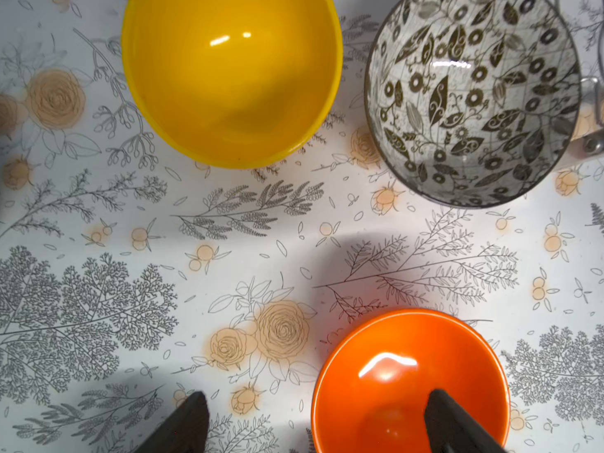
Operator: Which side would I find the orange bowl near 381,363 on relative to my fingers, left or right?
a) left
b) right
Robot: b) right
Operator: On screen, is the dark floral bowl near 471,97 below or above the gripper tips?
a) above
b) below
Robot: a) above
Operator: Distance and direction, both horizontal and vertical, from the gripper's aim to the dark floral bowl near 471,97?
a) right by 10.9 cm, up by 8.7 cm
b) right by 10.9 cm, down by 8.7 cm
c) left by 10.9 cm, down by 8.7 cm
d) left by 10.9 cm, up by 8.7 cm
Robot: a) right by 10.9 cm, up by 8.7 cm
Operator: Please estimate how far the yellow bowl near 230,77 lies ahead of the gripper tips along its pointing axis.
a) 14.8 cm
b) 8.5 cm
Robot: a) 14.8 cm
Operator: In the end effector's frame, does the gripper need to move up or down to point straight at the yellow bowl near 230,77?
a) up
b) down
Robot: a) up
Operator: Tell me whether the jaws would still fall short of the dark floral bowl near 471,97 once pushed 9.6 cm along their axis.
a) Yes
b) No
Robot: a) Yes
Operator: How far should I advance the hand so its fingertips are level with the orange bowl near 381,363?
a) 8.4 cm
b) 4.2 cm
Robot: a) 8.4 cm
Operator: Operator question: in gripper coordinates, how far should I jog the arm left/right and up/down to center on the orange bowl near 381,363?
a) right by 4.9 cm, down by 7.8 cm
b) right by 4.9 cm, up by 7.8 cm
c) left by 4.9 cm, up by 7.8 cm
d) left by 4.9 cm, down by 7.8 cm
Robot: a) right by 4.9 cm, down by 7.8 cm
